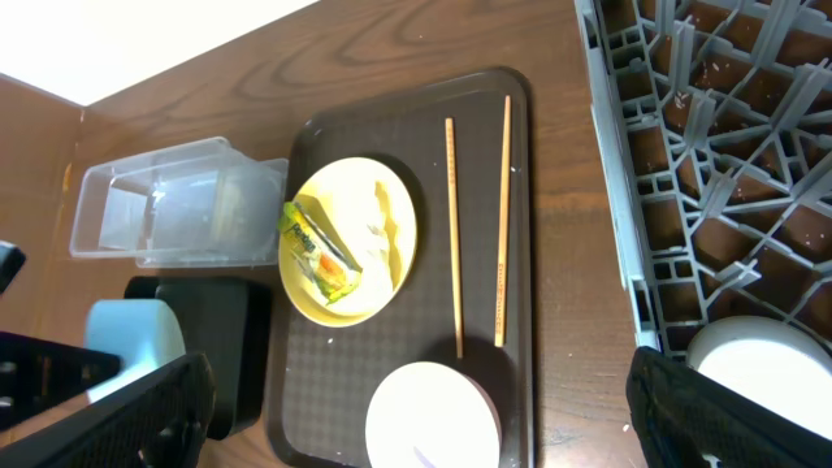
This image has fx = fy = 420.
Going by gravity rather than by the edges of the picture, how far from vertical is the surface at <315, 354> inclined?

90 deg

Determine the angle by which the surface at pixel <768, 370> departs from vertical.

86 deg

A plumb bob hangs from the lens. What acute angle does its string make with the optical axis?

31 deg

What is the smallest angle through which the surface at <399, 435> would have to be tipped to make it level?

48 deg

